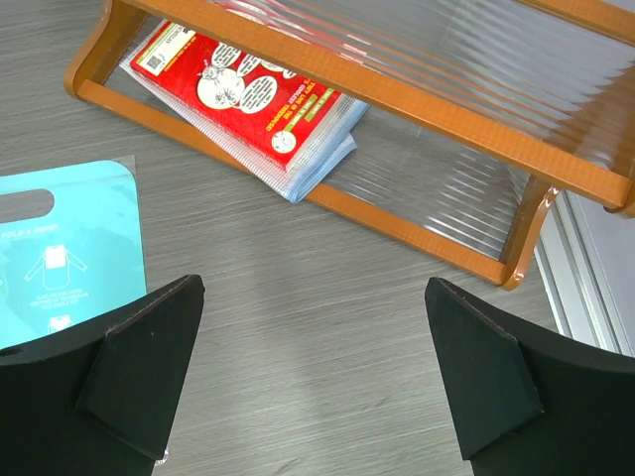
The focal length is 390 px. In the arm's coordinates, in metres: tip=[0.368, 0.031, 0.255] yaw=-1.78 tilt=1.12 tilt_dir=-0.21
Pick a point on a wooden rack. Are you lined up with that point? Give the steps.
Wooden rack: pixel (397, 94)
Where the gripper would land if lowered straight down: (315, 315)
Error right in the picture ≈ 0.054 m
Error up in the picture ≈ 0.137 m
Picture right, in the arm's axes = (cos(yaw), sin(yaw)) = (cos(-1.78), sin(-1.78)) = (-0.208, -0.978)
Picture up, in the arm's axes = (-sin(yaw), cos(yaw)) = (0.978, -0.208)
Move = error right × picture right + error up × picture up = 0.054 × (-0.208, -0.978) + 0.137 × (0.978, -0.208) = (0.123, -0.081) m
Goal = tip + move = (0.368, 0.031) + (0.123, -0.081) = (0.491, -0.050) m
Distance to move = √(0.123² + (-0.081)²) = 0.147 m
Lined up (within 0.02 m)? 0.147 ≥ 0.02, so no
